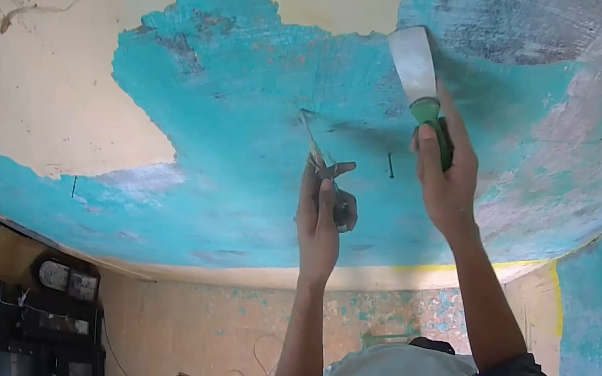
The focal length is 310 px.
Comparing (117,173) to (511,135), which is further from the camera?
(117,173)

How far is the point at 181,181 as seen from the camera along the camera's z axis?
2.064 feet

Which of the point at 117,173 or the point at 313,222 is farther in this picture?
the point at 117,173

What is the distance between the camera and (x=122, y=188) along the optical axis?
68.3 cm

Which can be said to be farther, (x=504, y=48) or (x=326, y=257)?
(x=326, y=257)

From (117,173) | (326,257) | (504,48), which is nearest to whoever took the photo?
(504,48)

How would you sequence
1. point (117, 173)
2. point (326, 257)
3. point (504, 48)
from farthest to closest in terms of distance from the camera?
point (117, 173)
point (326, 257)
point (504, 48)

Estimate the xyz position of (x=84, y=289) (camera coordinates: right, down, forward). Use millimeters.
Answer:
(-2067, 893, 2261)

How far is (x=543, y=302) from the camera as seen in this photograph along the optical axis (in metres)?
1.22

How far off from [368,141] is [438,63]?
181 millimetres

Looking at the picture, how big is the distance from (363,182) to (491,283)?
30.8 centimetres

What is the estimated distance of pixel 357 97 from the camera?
1.228ft

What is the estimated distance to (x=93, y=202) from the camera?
76.9cm

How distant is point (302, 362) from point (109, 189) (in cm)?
62.9

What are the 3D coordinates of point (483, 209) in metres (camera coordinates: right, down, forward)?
(0.447, 0.050, 0.667)

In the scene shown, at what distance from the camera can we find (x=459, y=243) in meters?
0.32

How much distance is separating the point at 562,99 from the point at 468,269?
273 millimetres

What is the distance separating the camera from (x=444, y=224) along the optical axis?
315 mm

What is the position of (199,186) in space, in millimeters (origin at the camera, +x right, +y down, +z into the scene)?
(-219, -5, 643)

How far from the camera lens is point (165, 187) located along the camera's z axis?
0.66 metres

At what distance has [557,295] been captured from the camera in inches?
41.79

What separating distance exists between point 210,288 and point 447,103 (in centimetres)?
228.4

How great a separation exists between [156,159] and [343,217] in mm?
380
